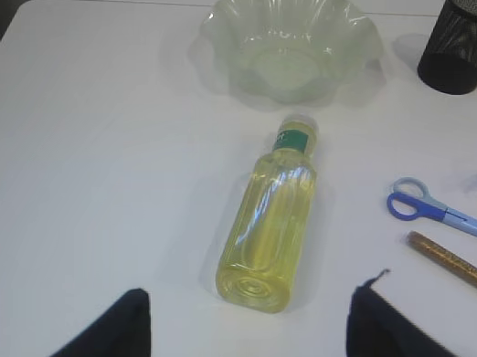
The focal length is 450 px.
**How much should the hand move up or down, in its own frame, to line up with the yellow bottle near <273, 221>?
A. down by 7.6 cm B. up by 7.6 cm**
A

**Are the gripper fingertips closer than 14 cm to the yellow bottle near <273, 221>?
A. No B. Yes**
A

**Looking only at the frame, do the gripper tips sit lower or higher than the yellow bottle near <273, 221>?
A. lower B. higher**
A

